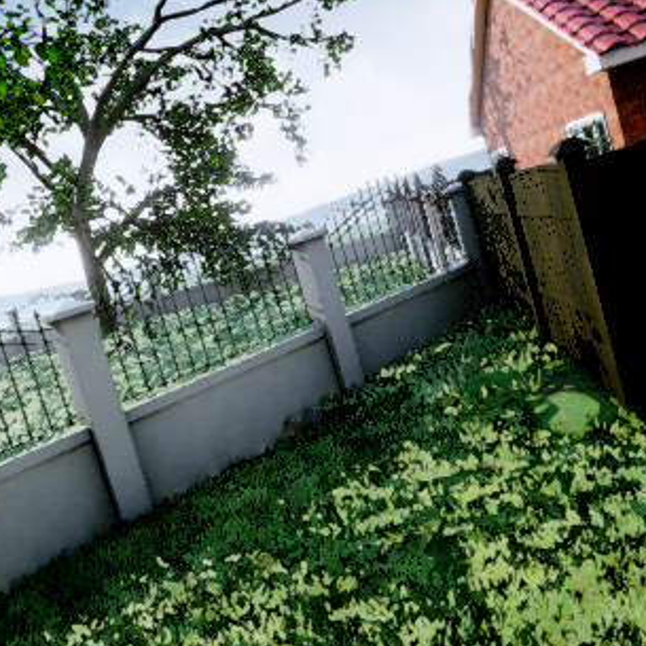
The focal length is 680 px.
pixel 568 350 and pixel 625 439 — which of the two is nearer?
pixel 625 439

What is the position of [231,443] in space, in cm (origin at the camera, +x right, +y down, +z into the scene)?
(-119, 152, 859)

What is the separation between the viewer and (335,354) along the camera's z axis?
9712 millimetres

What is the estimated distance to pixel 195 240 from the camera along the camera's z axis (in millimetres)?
27435

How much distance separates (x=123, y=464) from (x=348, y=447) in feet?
8.43

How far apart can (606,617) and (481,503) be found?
1799mm

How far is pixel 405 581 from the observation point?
5336 millimetres

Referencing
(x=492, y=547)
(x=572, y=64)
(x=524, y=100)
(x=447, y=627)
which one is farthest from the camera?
(x=524, y=100)

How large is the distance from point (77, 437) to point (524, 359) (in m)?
5.59

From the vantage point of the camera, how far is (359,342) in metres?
10.2

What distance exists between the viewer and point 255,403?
29.1ft

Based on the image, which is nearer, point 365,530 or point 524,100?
point 365,530

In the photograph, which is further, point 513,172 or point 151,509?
point 513,172

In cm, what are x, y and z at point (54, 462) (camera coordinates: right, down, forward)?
(-291, 150, 706)

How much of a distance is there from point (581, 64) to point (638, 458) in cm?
888

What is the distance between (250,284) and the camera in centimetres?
3017

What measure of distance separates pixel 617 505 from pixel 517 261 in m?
4.85

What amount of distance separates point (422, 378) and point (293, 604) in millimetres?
4833

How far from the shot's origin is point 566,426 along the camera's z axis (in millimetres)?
7088

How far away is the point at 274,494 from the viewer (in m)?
7.23

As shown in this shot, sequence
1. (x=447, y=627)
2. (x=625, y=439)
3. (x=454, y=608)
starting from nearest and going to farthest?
1. (x=447, y=627)
2. (x=454, y=608)
3. (x=625, y=439)

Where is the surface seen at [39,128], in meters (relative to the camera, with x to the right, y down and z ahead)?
(-8.49, -5.80, 19.02)

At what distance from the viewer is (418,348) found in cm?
1103
